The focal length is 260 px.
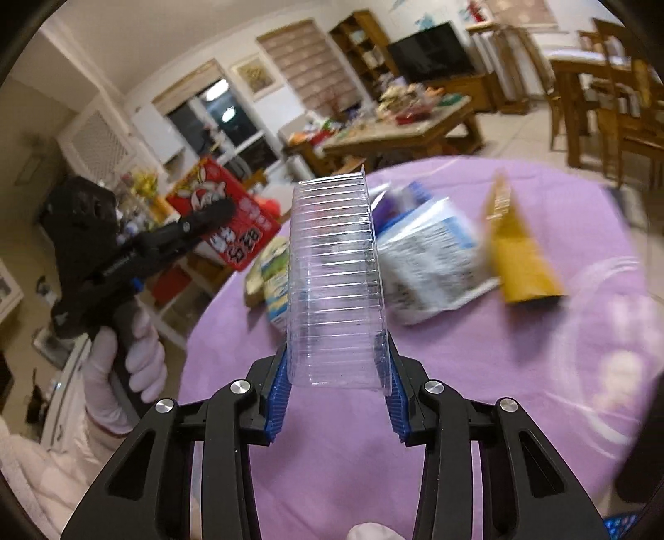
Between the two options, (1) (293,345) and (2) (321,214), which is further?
(2) (321,214)

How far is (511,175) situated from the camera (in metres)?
0.245

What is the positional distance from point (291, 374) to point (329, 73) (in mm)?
4558

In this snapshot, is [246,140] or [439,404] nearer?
[439,404]

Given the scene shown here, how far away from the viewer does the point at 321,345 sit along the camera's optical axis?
98mm

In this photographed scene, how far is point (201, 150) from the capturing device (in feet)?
9.564

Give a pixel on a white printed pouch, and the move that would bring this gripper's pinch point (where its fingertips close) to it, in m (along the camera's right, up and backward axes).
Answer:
(432, 266), offset (0.080, 0.046, -0.069)

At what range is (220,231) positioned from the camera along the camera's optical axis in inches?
6.60

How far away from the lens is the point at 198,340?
37.3 centimetres

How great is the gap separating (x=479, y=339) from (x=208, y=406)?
176 millimetres

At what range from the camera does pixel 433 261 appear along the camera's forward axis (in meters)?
0.200

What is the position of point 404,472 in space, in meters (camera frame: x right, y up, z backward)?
(0.047, -0.127, -0.128)

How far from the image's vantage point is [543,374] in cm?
11.7

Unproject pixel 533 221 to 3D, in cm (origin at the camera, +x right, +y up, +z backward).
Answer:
(19.7, 5.6, -19.2)

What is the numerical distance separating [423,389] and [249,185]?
2889 millimetres

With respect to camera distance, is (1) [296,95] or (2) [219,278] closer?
(2) [219,278]

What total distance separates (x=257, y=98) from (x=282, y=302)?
3.865 meters

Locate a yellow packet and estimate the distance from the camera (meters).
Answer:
(519, 258), 0.161 meters

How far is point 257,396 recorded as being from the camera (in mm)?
75
